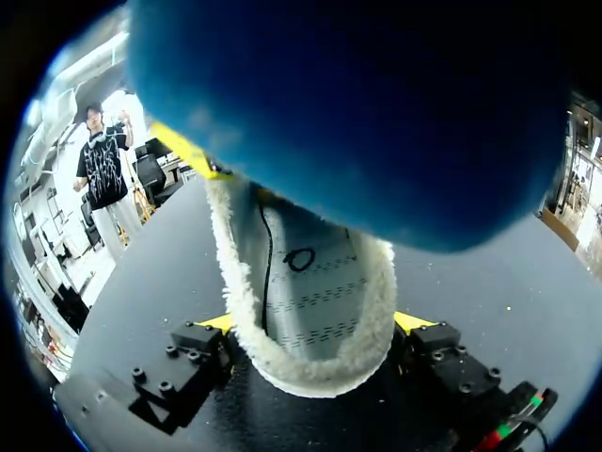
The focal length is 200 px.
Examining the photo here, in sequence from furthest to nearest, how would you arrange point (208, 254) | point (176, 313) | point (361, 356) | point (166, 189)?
point (166, 189), point (208, 254), point (176, 313), point (361, 356)

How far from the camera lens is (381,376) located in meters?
0.077

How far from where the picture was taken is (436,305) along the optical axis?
107 millimetres

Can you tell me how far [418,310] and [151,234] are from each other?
35.5 cm

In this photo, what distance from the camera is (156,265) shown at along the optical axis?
17.1 centimetres

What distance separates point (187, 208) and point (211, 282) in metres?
0.227

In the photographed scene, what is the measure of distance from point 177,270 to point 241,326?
14.7 cm

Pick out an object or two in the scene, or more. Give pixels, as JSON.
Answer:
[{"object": "grey printed footbed", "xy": [316, 282]}, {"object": "fleecy heel collar", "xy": [310, 363]}]

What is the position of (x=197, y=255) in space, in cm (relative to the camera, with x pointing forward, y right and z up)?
(17.8, -12.1, -1.6)

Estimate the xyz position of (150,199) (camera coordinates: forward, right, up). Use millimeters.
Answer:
(1739, -1982, 495)

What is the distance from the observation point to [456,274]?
0.124 metres

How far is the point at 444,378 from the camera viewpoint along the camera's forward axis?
0.041 metres

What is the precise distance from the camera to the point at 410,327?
0.075m

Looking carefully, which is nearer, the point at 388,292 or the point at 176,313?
the point at 388,292

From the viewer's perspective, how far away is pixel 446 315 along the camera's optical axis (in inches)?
3.88

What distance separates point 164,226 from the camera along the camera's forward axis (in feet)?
0.829

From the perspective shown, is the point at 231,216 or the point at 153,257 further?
the point at 153,257

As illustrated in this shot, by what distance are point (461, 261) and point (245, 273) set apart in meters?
0.164
